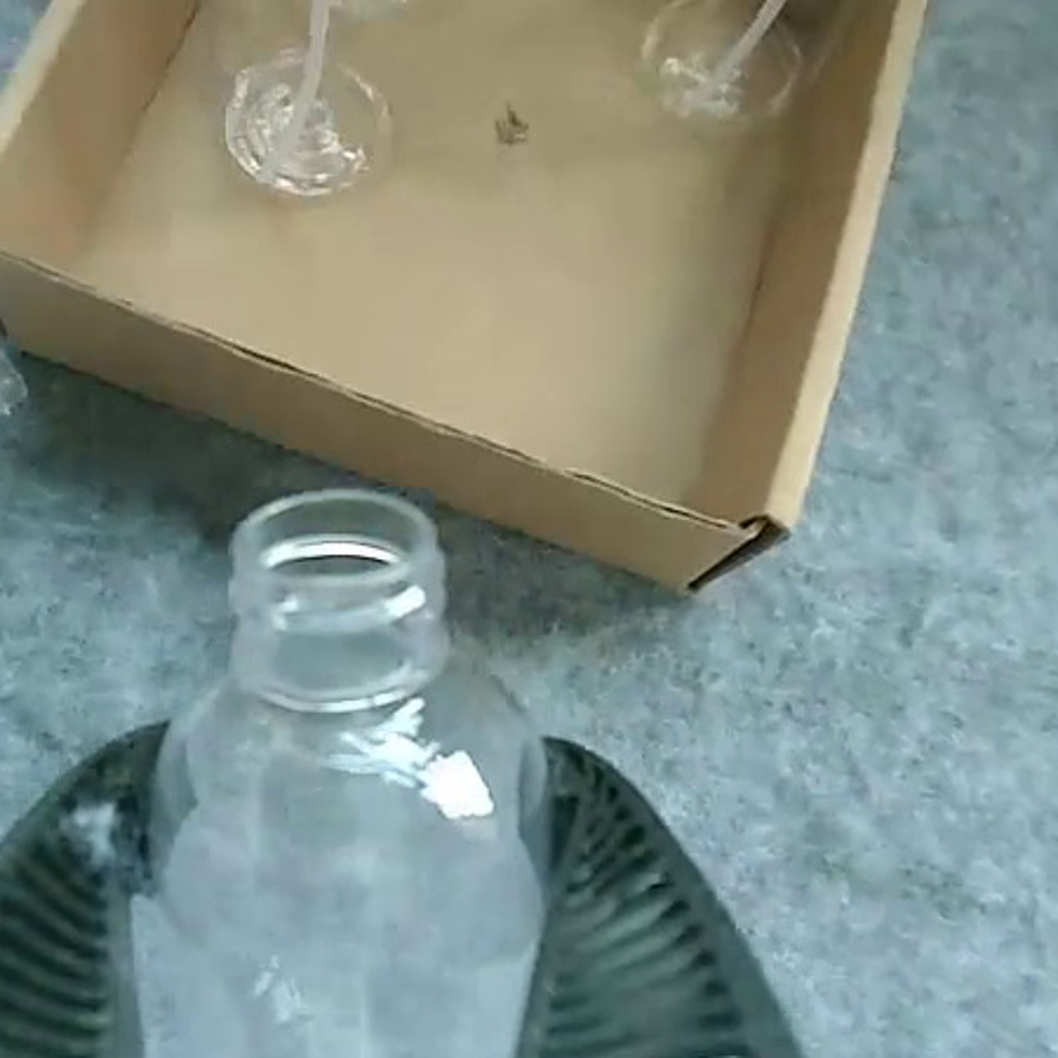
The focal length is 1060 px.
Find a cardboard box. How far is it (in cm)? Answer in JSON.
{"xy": [313, 403], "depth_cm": 18.7}
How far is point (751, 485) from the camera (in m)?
0.18
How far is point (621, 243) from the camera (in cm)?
23.6
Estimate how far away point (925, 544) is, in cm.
22.0
